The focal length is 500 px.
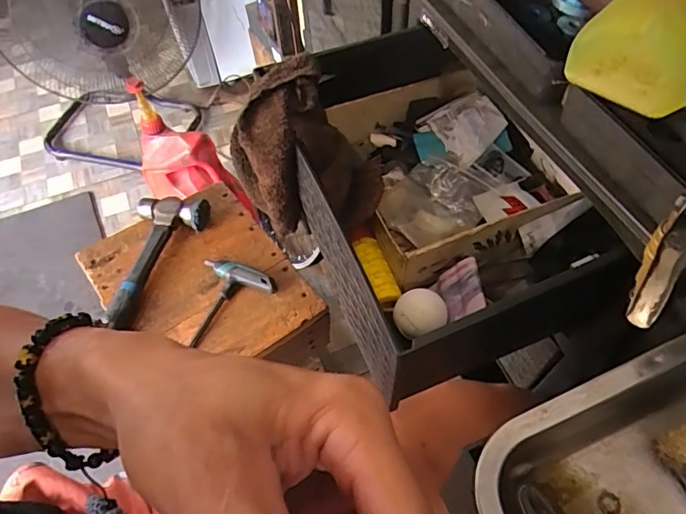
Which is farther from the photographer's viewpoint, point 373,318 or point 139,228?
point 139,228

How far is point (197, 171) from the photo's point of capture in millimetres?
1103

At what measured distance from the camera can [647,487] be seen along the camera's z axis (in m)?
0.28

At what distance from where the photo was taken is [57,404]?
8.91 inches

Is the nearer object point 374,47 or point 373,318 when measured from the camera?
point 373,318

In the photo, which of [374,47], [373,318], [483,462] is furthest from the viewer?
[374,47]

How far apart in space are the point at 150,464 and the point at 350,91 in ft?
1.43

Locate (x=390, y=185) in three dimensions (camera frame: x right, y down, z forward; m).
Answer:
(0.048, -0.073, 0.505)

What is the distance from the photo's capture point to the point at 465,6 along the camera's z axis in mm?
434

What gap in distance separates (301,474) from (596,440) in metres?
0.21

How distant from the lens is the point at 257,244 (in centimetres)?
78.2

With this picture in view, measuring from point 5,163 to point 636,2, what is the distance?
166.6 cm

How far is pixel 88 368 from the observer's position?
0.663 feet

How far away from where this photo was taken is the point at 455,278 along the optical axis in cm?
42.3

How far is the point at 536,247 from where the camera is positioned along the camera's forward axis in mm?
460

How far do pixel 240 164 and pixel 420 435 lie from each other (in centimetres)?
28.3

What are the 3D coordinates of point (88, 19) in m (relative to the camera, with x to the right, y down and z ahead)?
(-0.561, -0.524, 1.103)

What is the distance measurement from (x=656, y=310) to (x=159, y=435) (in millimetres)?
219

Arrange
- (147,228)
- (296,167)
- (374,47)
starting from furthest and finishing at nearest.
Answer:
(147,228) > (374,47) > (296,167)

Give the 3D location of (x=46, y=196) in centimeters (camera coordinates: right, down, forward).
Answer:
(-82.3, -16.8, 138.9)

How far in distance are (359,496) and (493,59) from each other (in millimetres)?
378

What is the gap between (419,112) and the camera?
0.56 m
